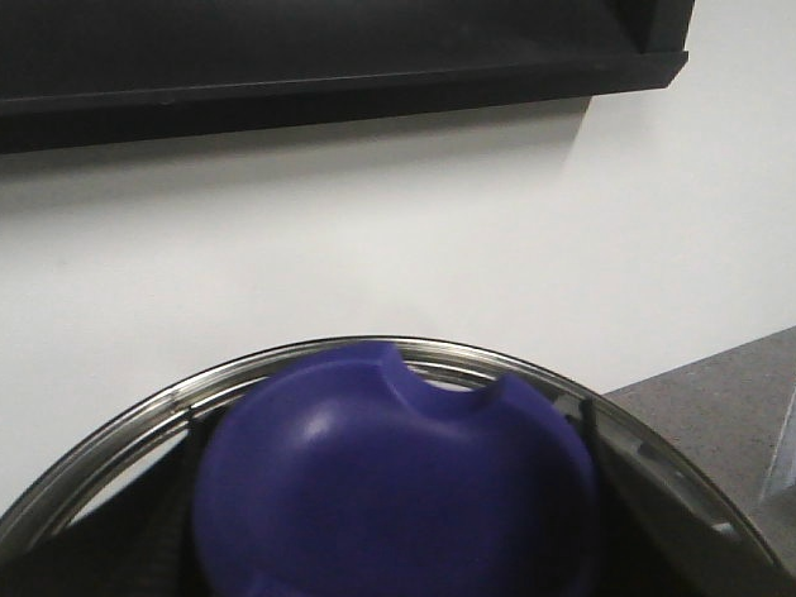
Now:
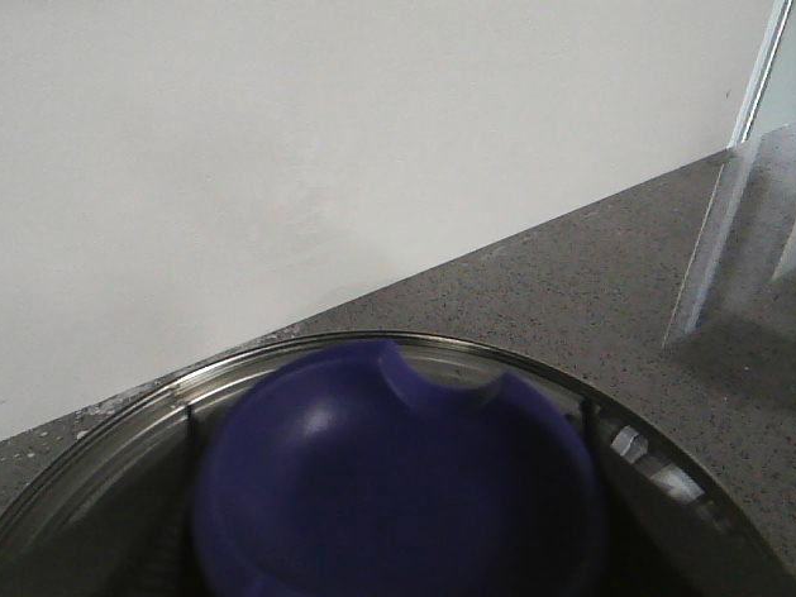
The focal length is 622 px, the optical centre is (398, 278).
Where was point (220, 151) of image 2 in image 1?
[405, 319]
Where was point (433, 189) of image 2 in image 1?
[555, 348]
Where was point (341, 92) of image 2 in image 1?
[493, 278]
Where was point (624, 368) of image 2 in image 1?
hidden
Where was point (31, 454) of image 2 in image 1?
hidden
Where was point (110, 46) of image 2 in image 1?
[351, 253]
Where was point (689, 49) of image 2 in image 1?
[775, 239]
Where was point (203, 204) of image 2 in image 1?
hidden
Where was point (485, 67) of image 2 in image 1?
[602, 257]
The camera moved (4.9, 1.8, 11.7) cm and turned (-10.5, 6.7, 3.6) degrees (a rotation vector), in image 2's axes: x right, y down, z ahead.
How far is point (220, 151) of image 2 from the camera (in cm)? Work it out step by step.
Same point in image 1: (405, 319)
Lens distortion: small
With the camera's turn undone = (405, 319) rotated by (10.5, -6.7, -3.6) degrees = (331, 206)
Disparity in x = 331 - 220 = 111 px
Pixels from centre = 331 - 398 = -67 px
Depth = (focal length * move right - pixels from centre * move ahead) / disparity = (622 * 4.9 - (-67) * 11.7) / 111 = (3047.8 - (-783.9)) / 111 = 3831.7 / 111 = 34.5 cm
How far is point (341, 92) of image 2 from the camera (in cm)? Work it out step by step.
Same point in image 1: (493, 278)
Lens distortion: small
With the camera's turn undone = (493, 278) rotated by (10.5, -6.7, -3.6) degrees = (417, 160)
Disparity in x = 417 - 341 = 76 px
Pixels from centre = 417 - 398 = 19 px
Depth = (focal length * move right - pixels from centre * move ahead) / disparity = (622 * 4.9 - 19 * 11.7) / 76 = (3047.8 - 222.3) / 76 = 2825.5 / 76 = 37.2 cm
